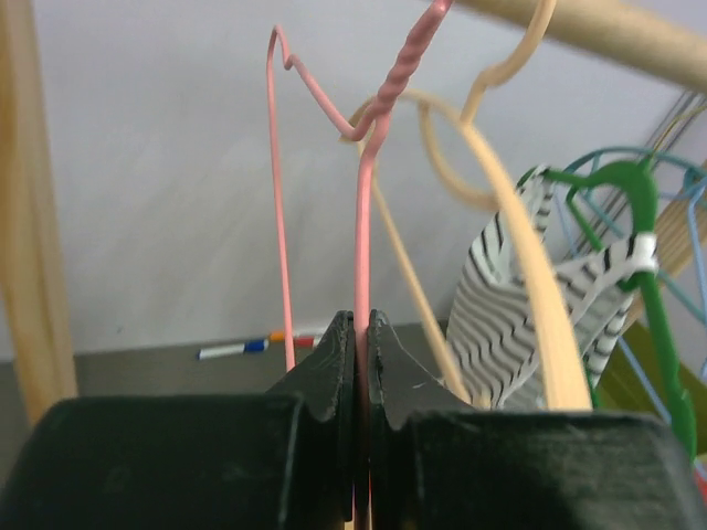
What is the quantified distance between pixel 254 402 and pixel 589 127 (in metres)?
0.808

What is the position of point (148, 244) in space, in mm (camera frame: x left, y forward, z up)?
(262, 534, 26)

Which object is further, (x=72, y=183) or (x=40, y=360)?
(x=72, y=183)

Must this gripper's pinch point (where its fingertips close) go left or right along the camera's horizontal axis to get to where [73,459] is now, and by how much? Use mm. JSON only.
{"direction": "left", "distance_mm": 22}

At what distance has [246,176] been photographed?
52.6 cm

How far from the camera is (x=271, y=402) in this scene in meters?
0.034

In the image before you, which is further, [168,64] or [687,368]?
[687,368]

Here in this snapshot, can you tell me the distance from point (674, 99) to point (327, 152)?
0.630 metres

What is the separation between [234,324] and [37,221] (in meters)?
0.526

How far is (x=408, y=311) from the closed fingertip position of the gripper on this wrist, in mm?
699

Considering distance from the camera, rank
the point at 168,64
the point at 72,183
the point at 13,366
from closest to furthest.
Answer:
the point at 168,64 → the point at 72,183 → the point at 13,366

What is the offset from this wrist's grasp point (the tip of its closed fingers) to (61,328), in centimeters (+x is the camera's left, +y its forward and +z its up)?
(15.9, 7.8, -1.4)

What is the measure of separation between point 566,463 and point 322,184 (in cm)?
56.3

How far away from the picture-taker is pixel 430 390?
0.269 ft

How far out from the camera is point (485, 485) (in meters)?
0.030

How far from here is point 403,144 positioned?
585mm

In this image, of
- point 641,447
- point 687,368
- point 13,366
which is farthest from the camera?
point 687,368

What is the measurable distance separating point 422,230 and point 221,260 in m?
0.319

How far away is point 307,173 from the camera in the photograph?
0.558 meters

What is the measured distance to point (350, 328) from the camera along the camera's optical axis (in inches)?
4.89

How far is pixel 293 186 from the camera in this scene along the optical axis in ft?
1.841

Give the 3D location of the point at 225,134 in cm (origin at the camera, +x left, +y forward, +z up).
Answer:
(15.0, 48.3, 14.8)

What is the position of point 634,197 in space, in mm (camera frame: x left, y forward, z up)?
(-200, 311, 50)

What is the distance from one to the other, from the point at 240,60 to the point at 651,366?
0.833 metres

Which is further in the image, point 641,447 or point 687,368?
point 687,368

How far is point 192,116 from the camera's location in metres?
0.458

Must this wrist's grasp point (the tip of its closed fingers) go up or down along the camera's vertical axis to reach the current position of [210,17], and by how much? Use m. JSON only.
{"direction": "up", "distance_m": 0.255}
